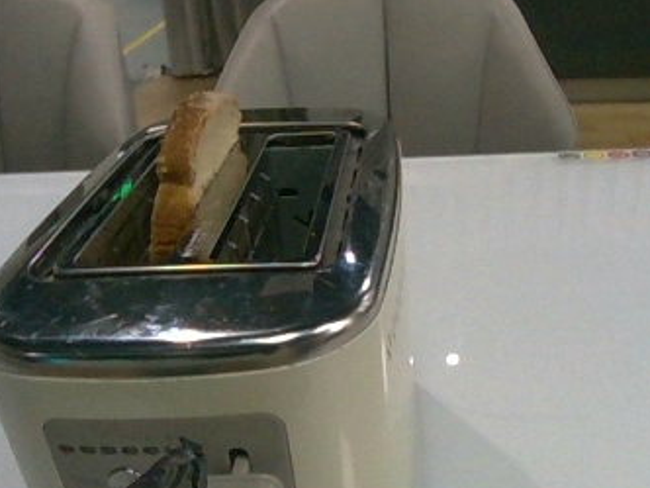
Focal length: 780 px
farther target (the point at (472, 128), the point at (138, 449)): The point at (472, 128).
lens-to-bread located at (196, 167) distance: 35 centimeters.
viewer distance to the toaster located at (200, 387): 26 centimeters.
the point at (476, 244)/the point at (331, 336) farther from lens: The point at (476, 244).
